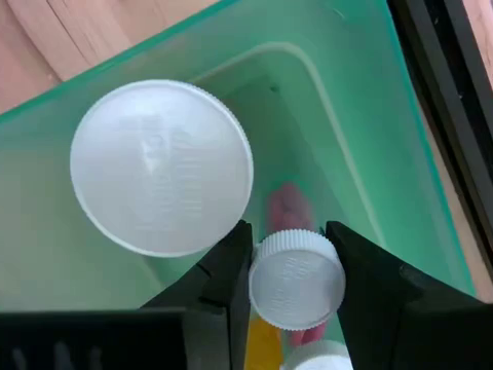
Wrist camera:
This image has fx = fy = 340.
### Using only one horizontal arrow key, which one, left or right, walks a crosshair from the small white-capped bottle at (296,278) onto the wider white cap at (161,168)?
left

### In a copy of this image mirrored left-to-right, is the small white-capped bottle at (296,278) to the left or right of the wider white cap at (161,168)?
left

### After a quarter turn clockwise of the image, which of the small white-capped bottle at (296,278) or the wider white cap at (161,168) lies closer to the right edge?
the wider white cap

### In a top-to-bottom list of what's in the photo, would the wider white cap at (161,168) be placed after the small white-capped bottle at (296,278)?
no

